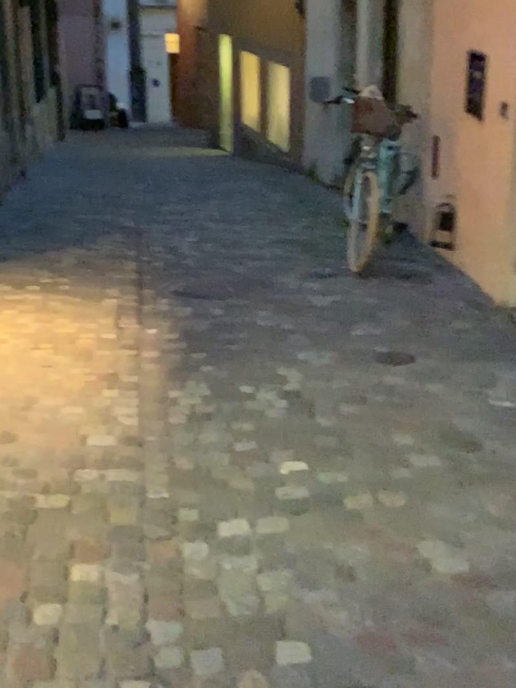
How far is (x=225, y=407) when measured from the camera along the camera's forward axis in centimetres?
402

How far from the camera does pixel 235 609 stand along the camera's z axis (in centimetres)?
261

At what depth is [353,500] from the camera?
319 centimetres

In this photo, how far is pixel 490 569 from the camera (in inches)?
108

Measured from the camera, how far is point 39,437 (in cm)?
368

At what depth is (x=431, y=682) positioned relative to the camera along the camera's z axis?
2.29 m

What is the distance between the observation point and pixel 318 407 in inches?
158

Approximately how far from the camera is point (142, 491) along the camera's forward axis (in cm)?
328

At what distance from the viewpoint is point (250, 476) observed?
339 cm
